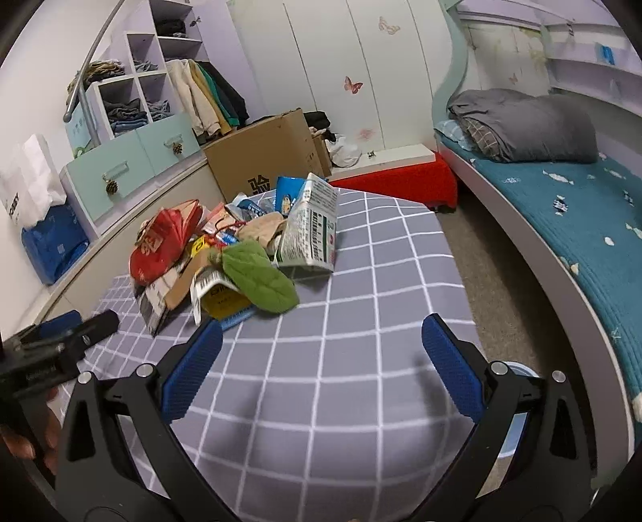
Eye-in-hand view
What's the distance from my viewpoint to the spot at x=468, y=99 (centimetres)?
108.4 cm
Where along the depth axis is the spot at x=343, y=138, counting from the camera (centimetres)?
143.4 cm
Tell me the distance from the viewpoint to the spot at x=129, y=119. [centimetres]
68.3 cm
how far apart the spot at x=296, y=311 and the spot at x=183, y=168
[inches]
44.3 in
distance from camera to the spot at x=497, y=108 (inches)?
34.2 in
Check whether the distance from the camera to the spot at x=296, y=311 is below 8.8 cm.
no
